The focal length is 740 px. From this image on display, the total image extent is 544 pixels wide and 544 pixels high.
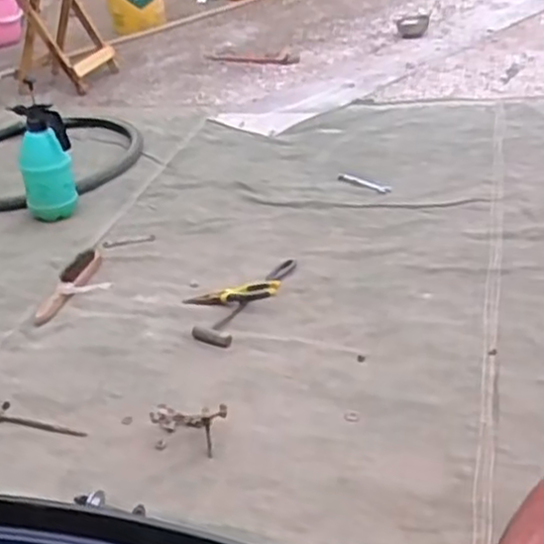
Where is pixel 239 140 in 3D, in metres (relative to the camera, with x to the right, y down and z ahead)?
(-0.095, -0.379, 2.143)

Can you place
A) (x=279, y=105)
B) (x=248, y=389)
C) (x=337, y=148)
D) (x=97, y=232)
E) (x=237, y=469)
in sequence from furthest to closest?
(x=279, y=105) → (x=337, y=148) → (x=97, y=232) → (x=248, y=389) → (x=237, y=469)

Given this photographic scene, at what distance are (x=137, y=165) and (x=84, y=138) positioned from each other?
0.908 ft

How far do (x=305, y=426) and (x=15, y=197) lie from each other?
3.545 feet

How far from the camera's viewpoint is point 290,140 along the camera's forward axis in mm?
2127

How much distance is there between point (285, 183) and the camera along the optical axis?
1.87 m

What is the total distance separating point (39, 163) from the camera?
1792mm

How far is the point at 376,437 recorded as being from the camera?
1075 mm

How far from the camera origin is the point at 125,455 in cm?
108.9

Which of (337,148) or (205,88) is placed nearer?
(337,148)

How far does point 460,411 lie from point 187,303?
0.60 meters

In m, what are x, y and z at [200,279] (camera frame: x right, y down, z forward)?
(-0.152, 0.017, 1.572)

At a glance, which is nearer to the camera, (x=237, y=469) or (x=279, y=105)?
(x=237, y=469)

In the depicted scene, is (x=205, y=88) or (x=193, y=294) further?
(x=205, y=88)

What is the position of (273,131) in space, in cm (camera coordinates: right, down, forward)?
(0.5, -41.8, 222.2)

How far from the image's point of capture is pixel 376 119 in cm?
218.7

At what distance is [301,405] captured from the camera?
1.15 metres

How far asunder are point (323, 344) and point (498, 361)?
11.31 inches

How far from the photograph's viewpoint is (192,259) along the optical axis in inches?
64.19

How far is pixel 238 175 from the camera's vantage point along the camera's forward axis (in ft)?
6.33

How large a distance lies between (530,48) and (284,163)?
1.00m

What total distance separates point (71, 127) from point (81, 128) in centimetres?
3.9

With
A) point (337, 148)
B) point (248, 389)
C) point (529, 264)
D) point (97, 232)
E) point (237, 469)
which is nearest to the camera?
point (237, 469)
